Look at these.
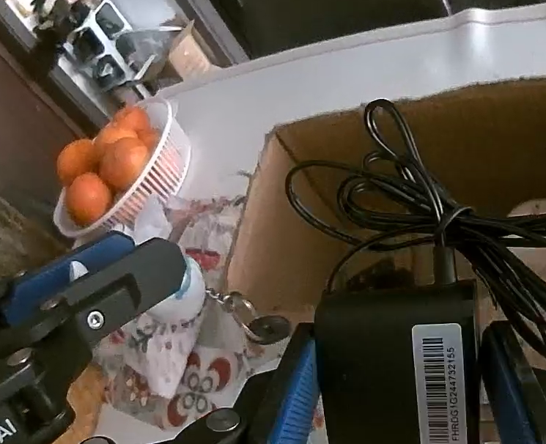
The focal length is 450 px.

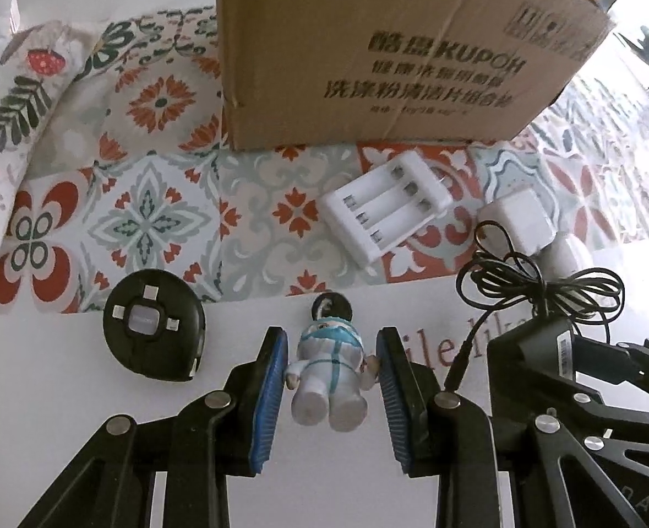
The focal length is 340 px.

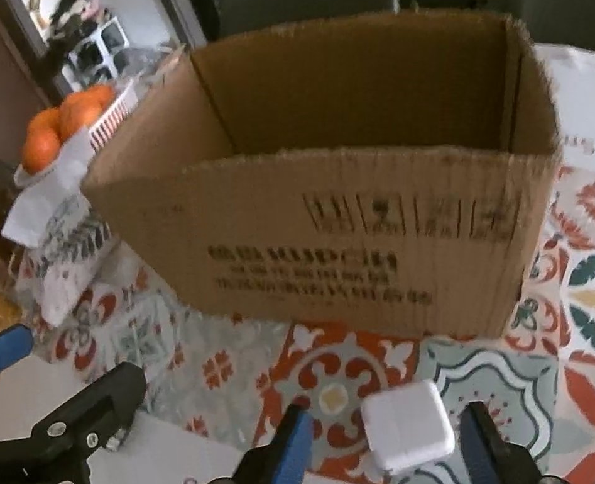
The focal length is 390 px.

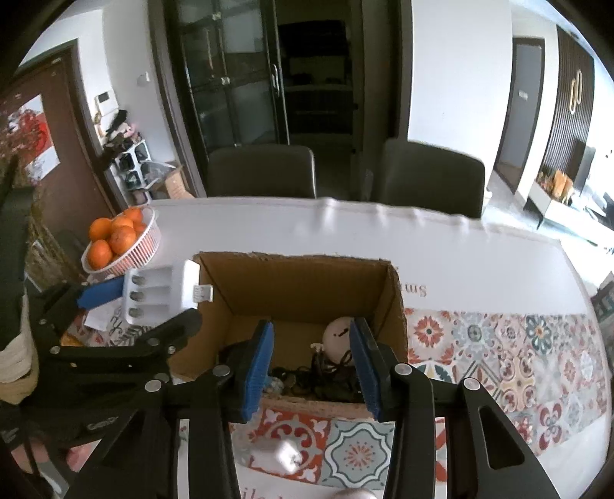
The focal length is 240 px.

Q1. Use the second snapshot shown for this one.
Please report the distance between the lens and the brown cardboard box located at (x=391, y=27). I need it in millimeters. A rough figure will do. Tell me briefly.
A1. 121 mm or so.

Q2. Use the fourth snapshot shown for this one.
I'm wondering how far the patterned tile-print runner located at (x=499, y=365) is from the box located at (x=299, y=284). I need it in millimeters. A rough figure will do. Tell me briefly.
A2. It's about 356 mm.

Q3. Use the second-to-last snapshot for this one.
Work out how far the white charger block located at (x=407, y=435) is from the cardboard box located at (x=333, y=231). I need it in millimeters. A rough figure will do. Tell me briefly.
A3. I get 110 mm.

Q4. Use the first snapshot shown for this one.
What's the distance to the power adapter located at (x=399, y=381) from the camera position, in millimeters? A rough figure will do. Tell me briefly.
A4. Estimated at 100 mm.

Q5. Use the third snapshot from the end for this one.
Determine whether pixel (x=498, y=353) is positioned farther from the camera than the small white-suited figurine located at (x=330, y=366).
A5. yes

